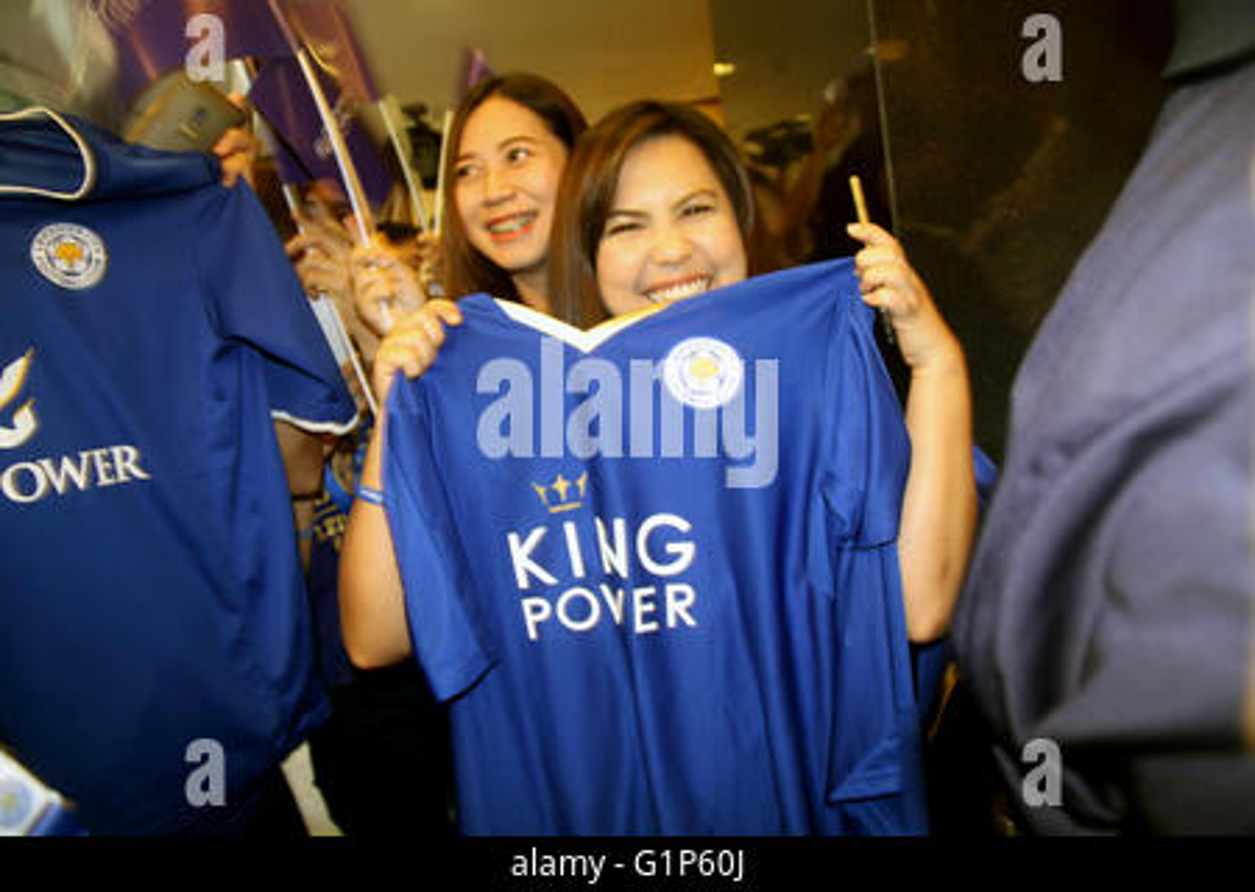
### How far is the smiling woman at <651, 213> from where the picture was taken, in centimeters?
77.2 centimeters

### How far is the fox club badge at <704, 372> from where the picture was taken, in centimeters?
69.0 centimeters

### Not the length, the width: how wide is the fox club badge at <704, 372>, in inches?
2.7 inches

